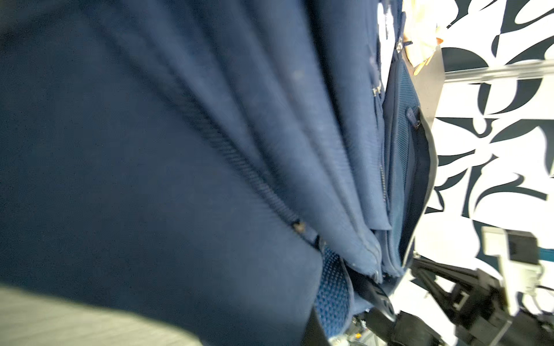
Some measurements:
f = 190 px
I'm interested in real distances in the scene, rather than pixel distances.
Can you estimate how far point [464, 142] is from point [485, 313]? Approx. 0.668 m
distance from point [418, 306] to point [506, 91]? Approx. 0.761 m
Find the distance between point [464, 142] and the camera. Approx. 0.702 m
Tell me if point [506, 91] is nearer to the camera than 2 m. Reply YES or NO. YES
